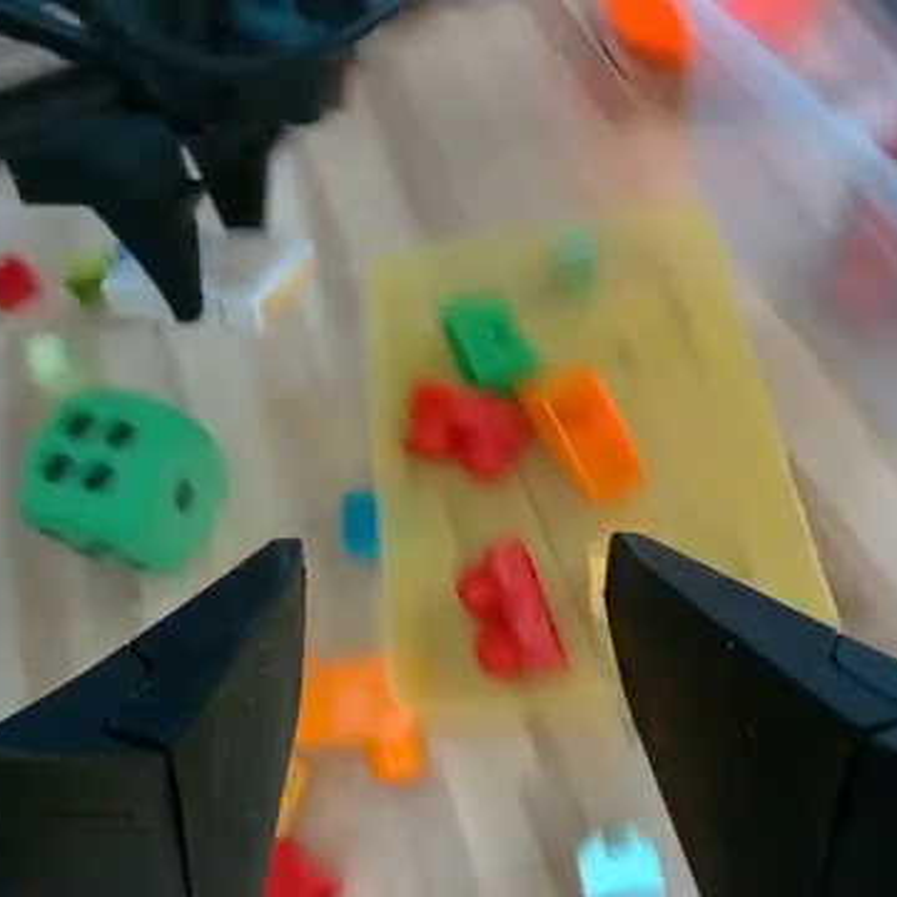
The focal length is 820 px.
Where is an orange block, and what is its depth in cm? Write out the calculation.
Pixel: (579, 424)
Endpoints: (554, 375), (615, 498)
Span in the image = sqrt((615 - 554)^2 + (498 - 375)^2) = 137 px
Real span: about 7.1 cm
Distance from the camera = focal length * real span / span in the image = 820 * 7.1 / 137 = 42.5 cm
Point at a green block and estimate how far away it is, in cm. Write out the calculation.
Pixel: (125, 482)
Endpoints: (29, 450), (218, 505)
Span in the image = sqrt((218 - 29)^2 + (505 - 450)^2) = 197 px
Real span: about 10.2 cm
Distance from the camera = focal length * real span / span in the image = 820 * 10.2 / 197 = 42.5 cm
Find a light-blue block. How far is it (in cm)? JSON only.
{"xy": [616, 860], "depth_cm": 33.0}
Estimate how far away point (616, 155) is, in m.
0.541
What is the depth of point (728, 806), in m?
0.077
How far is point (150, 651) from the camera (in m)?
0.073
